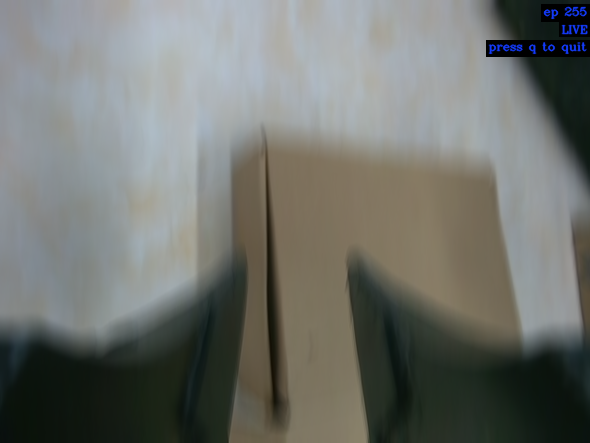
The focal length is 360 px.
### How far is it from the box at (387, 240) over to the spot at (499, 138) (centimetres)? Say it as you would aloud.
Thirty-one centimetres.

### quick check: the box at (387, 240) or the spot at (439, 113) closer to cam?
The box at (387, 240).

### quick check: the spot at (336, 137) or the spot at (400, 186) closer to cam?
The spot at (400, 186).

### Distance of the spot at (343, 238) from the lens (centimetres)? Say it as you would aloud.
Twenty-seven centimetres.

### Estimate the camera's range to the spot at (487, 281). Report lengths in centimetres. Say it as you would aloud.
Thirty-four centimetres.

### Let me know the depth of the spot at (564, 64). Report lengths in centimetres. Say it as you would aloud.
Forty-seven centimetres.

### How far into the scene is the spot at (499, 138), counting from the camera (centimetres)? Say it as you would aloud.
Forty-nine centimetres.

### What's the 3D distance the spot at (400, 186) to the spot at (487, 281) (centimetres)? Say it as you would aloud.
Thirteen centimetres.

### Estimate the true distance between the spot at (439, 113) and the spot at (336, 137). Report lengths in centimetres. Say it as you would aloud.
Sixteen centimetres.

